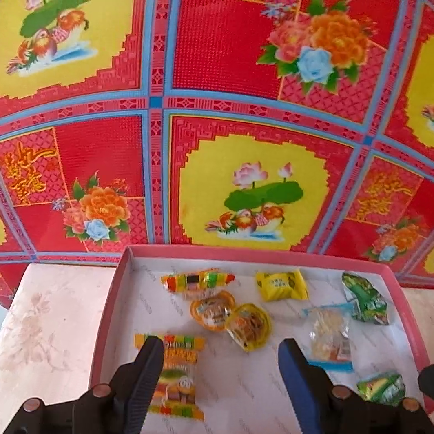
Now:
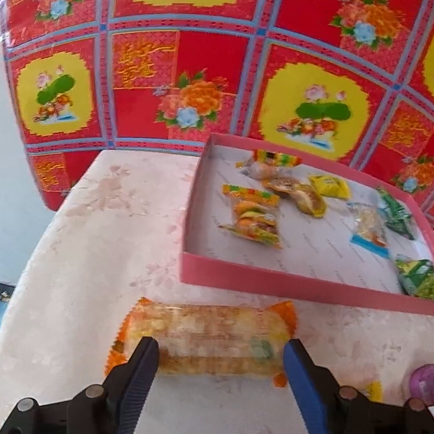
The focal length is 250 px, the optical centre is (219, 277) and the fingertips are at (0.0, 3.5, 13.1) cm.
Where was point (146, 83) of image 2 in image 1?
[41, 198]
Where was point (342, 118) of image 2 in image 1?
[291, 200]
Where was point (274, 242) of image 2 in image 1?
[192, 412]
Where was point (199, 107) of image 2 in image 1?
[105, 218]
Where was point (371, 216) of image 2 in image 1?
[330, 328]
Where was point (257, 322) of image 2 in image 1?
out of view
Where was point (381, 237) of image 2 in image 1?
[343, 352]
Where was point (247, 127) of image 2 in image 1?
[168, 232]
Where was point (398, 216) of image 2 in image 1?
[369, 307]
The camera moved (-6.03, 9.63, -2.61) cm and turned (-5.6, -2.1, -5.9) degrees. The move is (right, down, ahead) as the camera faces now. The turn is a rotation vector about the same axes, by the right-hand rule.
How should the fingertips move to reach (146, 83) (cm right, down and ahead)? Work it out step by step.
Same point in image 1: (41, 198)
Lens distortion: too large to triangulate
Depth ≈ 18.4 cm
Right of the camera ≈ -7.2 cm
Down from the camera ≈ -19.2 cm
Offset = (right, down, depth) − fingertips = (-7.2, -19.2, 18.4) − (0.0, 3.5, 13.1) = (-7.2, -22.7, 5.3) cm
Would closing now pinch that exact spot? no
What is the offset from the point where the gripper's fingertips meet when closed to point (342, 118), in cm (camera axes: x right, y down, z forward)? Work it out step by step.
Same point in image 1: (291, 200)
Lens distortion: too large to triangulate
Depth ≈ 20.1 cm
Right of the camera ≈ 13.0 cm
Down from the camera ≈ -16.8 cm
Offset = (right, down, depth) − fingertips = (13.0, -16.8, 20.1) − (0.0, 3.5, 13.1) = (13.0, -20.3, 7.0) cm
Would closing now pinch that exact spot? no
